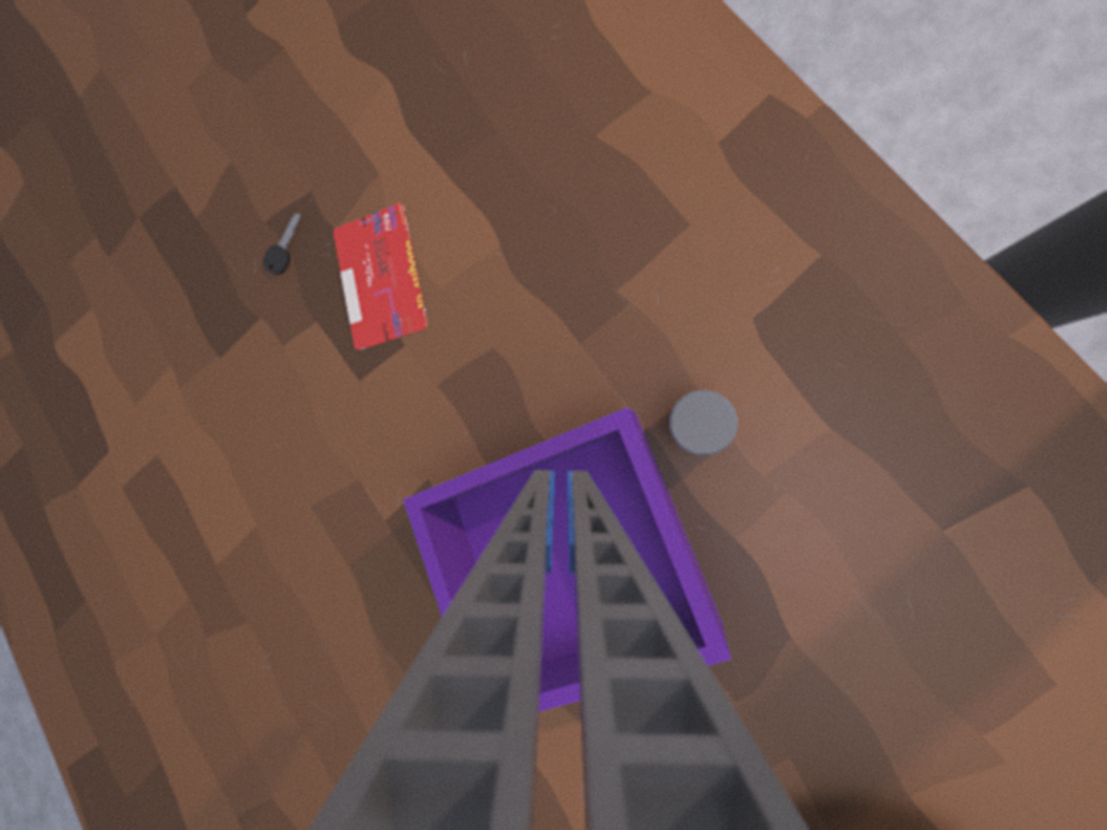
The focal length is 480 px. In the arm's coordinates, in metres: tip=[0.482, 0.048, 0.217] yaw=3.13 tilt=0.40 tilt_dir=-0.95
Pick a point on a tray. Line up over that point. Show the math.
Tray: pixel (611, 469)
Spot straight below the gripper: (619, 459)
Offset right in the picture ≈ -0.005 m
Offset up in the picture ≈ -0.006 m
Picture right, in the arm's axes = (cos(yaw), sin(yaw)) = (cos(3.13), sin(3.13)) = (-1.000, 0.012)
Picture up, in the arm's axes = (-sin(yaw), cos(yaw)) = (-0.012, -1.000)
Move = offset right · picture right + offset up · picture up = -0.005 · (-1.000, 0.012) + (-0.006) · (-0.012, -1.000) = (0.005, 0.006) m
Goal = tip + move = (0.482, 0.048) + (0.005, 0.006) = (0.487, 0.054) m
Length of the move = √(0.005² + 0.006²) = 0.008 m
Already lined up (within 0.02 m)? 0.008 < 0.02, so yes
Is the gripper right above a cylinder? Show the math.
Cylinder: pixel (703, 422)
Spot straight below the gripper: (619, 459)
Offset right in the picture ≈ 0.043 m
Offset up in the picture ≈ 0.019 m
Picture right, in the arm's axes = (cos(yaw), sin(yaw)) = (cos(3.13), sin(3.13)) = (-1.000, 0.012)
Picture up, in the arm's axes = (-sin(yaw), cos(yaw)) = (-0.012, -1.000)
Move = offset right · picture right + offset up · picture up = 0.043 · (-1.000, 0.012) + 0.019 · (-0.012, -1.000) = (-0.043, -0.018) m
Goal = tip + move = (0.482, 0.048) + (-0.043, -0.018) = (0.439, 0.030) m
Length of the move = √((-0.043)² + (-0.018)²) = 0.047 m
Lined up (within 0.02 m)? 0.047 ≥ 0.02, so no
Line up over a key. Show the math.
Key: pixel (279, 251)
Spot straight below the gripper: (619, 459)
Offset right in the picture ≈ -0.236 m
Offset up in the picture ≈ 0.139 m
Picture right, in the arm's axes = (cos(yaw), sin(yaw)) = (cos(3.13), sin(3.13)) = (-1.000, 0.012)
Picture up, in the arm's axes = (-sin(yaw), cos(yaw)) = (-0.012, -1.000)
Move = offset right · picture right + offset up · picture up = -0.236 · (-1.000, 0.012) + 0.139 · (-0.012, -1.000) = (0.234, -0.142) m
Goal = tip + move = (0.482, 0.048) + (0.234, -0.142) = (0.716, -0.094) m
Length of the move = √(0.234² + (-0.142)²) = 0.274 m
Already lined up (within 0.02 m)? 0.274 ≥ 0.02, so no
